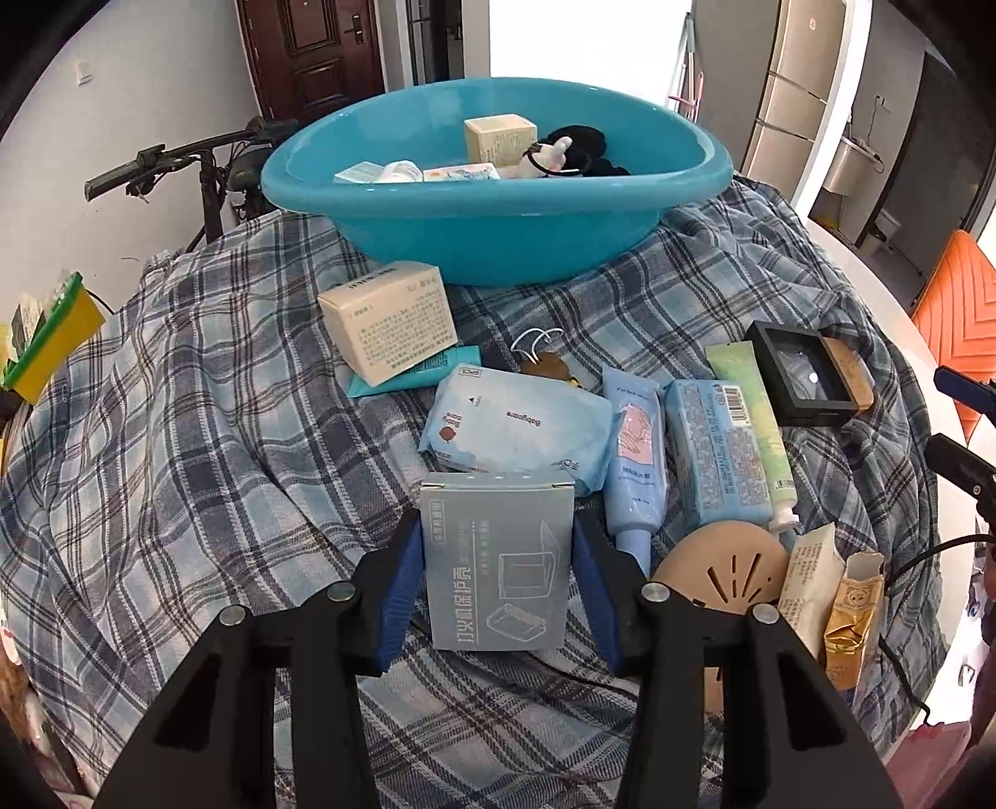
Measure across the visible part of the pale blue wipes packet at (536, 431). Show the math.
Actual span ≈ 8.1 cm
Opposite edges: (430, 411), (614, 446)
Span in pixels = √((614 − 430)² + (446 − 411)²) = 187 px
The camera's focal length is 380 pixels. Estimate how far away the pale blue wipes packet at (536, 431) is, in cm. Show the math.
Distance from the camera = focal length × actual span / span in pixels = 380 × 8.1 / 187 = 16.5 cm
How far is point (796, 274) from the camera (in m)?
0.234
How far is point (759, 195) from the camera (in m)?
0.344
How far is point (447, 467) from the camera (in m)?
0.167
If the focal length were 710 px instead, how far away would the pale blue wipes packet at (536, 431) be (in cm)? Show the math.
Distance from the camera = focal length × actual span / span in pixels = 710 × 8.1 / 187 = 30.8 cm
